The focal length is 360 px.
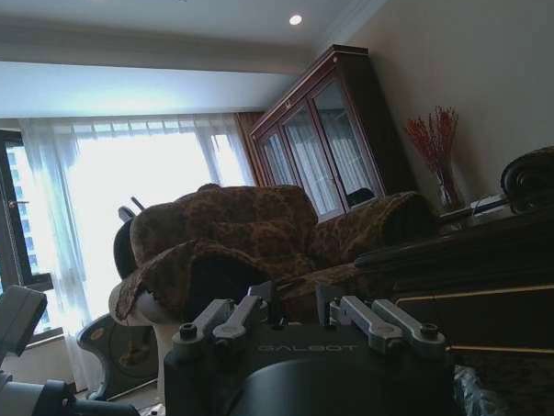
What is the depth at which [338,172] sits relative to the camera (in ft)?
10.39

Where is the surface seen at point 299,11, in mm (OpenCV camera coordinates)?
(197, -1688, 3077)

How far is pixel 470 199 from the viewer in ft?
8.55

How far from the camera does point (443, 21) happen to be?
2.58 meters

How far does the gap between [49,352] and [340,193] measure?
2.74 meters

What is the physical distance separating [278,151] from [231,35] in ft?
4.04

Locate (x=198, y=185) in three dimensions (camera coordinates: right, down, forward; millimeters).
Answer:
(-808, -238, 3733)

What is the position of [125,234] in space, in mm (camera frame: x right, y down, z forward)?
(-708, 125, 1676)

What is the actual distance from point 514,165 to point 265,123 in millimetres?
2710

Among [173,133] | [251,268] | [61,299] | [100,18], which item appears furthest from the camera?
[173,133]

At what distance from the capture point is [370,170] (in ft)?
9.31

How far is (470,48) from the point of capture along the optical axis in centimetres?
245.3

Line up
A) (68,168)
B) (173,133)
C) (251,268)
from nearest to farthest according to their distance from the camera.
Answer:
(251,268) → (68,168) → (173,133)

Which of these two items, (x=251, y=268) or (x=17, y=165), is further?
(x=17, y=165)

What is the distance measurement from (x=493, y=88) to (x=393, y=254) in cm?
229.7

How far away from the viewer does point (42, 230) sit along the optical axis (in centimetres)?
302.5

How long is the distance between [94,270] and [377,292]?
8.952 feet

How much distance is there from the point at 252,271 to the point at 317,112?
2493 mm

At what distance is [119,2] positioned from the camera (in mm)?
2472

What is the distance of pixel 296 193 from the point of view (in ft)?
6.59

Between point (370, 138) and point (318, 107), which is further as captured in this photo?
point (318, 107)

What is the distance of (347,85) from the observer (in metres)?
2.88
